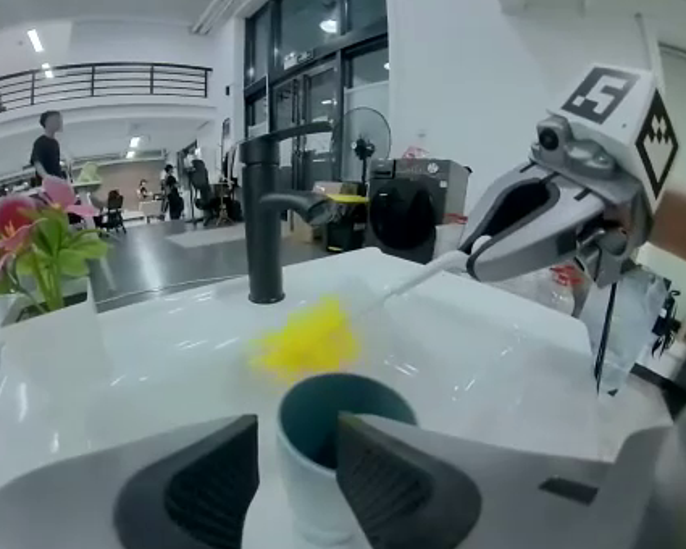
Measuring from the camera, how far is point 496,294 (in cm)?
37.7

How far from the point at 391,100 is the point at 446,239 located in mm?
1801

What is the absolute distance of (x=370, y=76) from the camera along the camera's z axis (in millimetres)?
2710

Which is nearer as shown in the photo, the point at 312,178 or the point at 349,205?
the point at 349,205

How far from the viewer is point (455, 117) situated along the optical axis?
199.0cm

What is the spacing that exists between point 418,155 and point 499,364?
1.869 meters

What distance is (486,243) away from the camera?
16.8 centimetres

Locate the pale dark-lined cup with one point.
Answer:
(328,427)

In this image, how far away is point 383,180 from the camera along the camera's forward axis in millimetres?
1799

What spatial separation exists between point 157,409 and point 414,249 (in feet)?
5.734

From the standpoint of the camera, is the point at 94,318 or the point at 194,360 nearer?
the point at 94,318

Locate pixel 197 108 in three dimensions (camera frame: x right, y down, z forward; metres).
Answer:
(-2.864, -3.617, 4.071)

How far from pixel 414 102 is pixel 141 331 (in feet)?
9.261

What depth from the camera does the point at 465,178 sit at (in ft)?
5.549

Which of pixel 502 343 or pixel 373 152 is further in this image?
pixel 373 152

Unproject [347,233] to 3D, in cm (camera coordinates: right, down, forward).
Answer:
(5.0, -38.7, 230.2)

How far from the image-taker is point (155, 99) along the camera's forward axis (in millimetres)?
3415

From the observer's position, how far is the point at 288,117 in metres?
3.573
